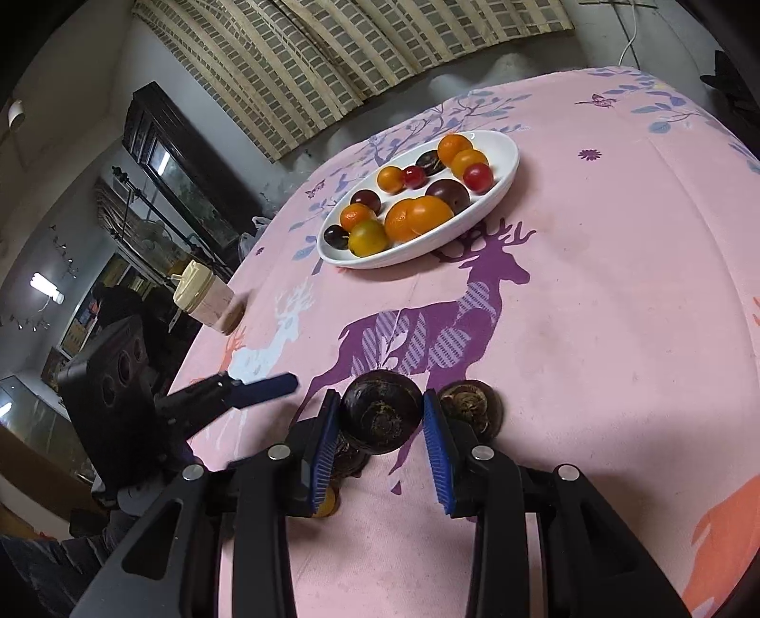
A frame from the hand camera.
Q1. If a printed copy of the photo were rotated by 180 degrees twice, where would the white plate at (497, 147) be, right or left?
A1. right

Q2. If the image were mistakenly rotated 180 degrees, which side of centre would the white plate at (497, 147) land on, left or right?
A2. left

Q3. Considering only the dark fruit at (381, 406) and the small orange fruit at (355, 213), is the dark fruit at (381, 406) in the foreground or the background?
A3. the foreground

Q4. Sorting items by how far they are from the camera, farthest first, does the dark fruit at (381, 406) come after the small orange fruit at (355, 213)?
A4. yes

